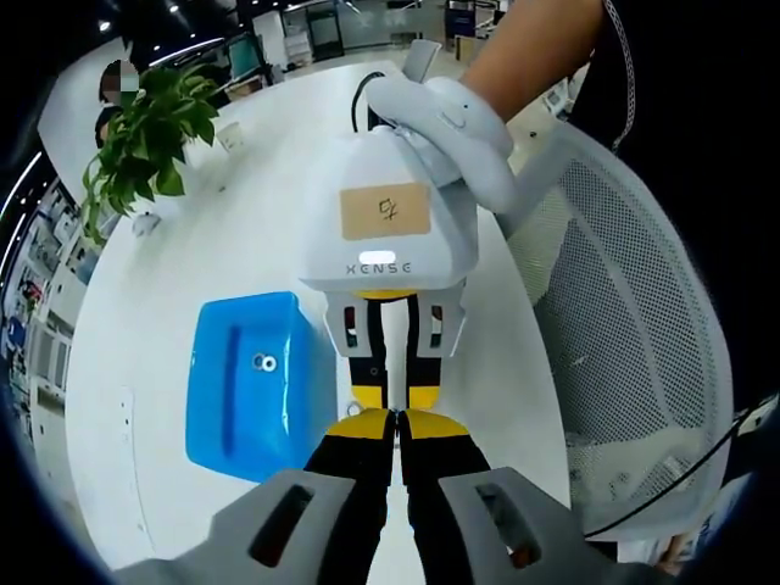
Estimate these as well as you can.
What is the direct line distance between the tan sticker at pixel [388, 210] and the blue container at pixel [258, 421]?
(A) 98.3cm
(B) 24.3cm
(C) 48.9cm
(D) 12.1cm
B
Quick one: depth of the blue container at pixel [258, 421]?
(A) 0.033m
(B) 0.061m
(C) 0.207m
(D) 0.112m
C
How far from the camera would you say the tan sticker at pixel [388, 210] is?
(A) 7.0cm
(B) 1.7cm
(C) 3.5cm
A
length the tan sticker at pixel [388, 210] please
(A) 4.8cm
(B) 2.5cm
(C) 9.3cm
B
